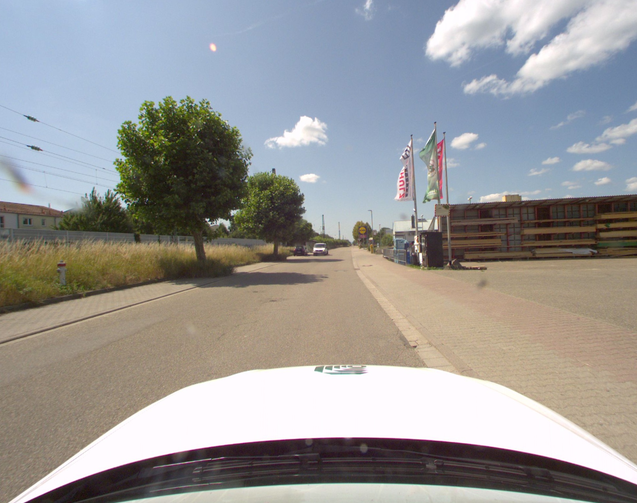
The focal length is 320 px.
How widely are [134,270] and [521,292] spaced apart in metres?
14.6

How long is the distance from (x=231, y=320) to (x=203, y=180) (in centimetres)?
1033

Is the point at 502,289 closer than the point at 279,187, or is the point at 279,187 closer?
the point at 502,289

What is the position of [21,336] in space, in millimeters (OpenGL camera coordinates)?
(-5219, -1477, -5942)

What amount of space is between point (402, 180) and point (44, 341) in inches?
719

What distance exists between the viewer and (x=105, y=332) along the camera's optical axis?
243 inches

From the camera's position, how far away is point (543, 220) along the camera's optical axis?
30634mm

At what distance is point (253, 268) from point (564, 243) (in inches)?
1176

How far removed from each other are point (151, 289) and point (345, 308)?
8.14 m

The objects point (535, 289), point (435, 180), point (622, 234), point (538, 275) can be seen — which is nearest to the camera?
point (535, 289)

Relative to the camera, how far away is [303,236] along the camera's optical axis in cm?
4998

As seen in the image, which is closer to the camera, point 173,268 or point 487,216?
point 173,268

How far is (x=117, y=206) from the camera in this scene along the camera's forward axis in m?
43.5

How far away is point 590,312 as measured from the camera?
18.6ft

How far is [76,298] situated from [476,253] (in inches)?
1288

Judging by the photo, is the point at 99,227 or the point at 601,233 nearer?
the point at 601,233

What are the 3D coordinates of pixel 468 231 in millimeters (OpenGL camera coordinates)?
(15592, 2066, -32110)

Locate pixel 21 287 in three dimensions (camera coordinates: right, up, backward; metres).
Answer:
(-7.90, -0.94, -8.98)

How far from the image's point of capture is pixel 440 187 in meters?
19.2

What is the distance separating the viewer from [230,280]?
50.5 ft

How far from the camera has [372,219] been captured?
153 feet

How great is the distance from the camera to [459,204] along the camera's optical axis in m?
30.9

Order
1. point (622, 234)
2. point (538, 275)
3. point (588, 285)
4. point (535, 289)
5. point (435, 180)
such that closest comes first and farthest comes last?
point (535, 289) < point (588, 285) < point (538, 275) < point (435, 180) < point (622, 234)
